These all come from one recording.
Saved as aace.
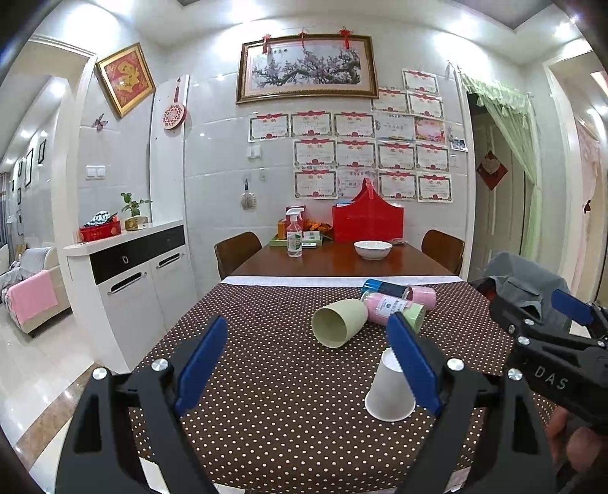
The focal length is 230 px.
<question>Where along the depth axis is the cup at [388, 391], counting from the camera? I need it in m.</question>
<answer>0.23m</answer>
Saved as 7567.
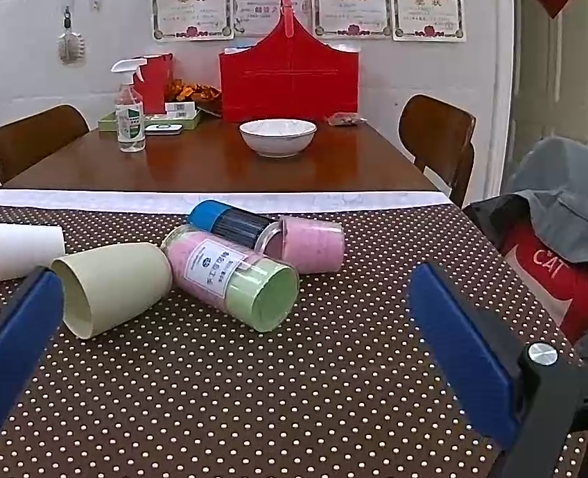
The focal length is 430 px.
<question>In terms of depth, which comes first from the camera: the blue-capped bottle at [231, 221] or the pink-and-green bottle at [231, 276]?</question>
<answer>The pink-and-green bottle</answer>
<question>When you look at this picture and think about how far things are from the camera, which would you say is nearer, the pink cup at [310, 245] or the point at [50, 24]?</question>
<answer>The pink cup at [310, 245]</answer>
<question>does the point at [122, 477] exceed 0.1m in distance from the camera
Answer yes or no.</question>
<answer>Yes</answer>
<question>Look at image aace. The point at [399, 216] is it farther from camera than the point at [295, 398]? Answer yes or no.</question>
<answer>Yes</answer>
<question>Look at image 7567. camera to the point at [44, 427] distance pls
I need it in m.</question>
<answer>0.26m</answer>
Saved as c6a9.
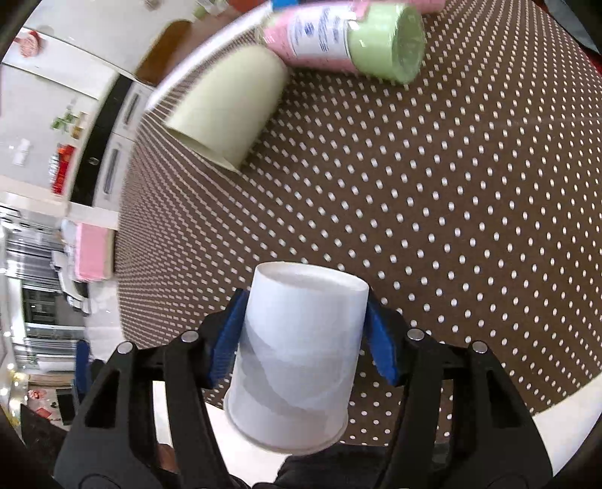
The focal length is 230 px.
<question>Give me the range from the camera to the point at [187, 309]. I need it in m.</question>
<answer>0.21m</answer>
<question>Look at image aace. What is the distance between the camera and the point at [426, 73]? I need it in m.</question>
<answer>1.15m</answer>
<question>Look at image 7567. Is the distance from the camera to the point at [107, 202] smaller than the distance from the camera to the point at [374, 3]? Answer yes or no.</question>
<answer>Yes</answer>
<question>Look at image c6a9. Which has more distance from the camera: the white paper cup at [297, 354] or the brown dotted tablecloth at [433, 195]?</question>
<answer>The brown dotted tablecloth</answer>
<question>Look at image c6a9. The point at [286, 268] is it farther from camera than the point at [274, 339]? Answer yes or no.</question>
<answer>Yes</answer>
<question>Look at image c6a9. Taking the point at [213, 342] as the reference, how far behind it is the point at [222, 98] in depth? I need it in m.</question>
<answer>0.06m</answer>
